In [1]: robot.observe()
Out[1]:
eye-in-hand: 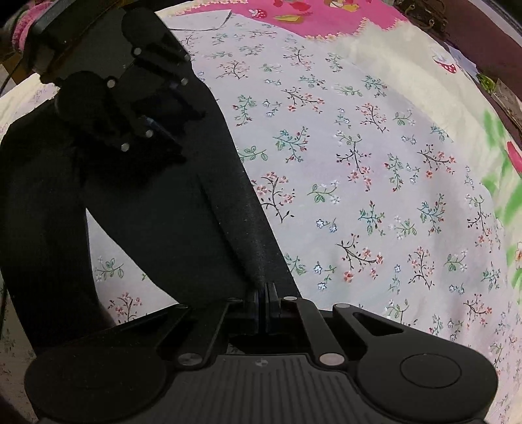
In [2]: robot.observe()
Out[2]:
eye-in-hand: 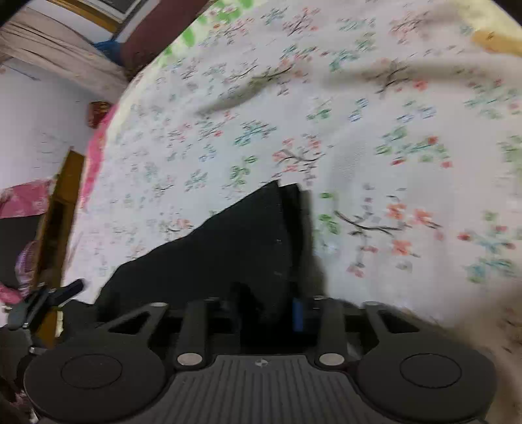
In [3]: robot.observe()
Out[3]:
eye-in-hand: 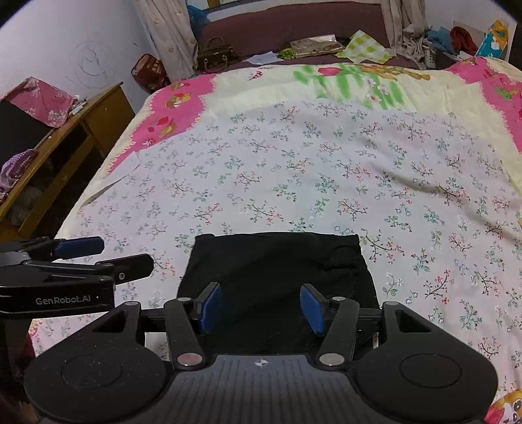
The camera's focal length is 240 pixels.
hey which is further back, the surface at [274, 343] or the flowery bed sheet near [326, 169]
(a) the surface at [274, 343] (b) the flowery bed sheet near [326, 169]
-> b
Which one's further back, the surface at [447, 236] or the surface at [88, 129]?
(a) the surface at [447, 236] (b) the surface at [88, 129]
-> b
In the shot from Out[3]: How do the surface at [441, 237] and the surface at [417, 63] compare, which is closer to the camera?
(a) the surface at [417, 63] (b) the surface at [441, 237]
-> b
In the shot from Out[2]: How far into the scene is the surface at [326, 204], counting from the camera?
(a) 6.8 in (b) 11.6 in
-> a
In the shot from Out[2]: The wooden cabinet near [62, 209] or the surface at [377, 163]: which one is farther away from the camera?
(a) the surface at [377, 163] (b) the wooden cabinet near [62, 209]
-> b
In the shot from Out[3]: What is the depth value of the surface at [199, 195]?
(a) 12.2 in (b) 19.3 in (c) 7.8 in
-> b
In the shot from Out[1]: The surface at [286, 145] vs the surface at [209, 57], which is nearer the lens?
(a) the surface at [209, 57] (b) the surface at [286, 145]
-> b
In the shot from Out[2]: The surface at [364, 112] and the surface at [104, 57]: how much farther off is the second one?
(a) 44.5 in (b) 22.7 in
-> a
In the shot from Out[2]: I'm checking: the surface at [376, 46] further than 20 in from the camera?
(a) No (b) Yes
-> a
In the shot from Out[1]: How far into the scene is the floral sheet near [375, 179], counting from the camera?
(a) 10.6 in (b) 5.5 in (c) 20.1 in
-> a
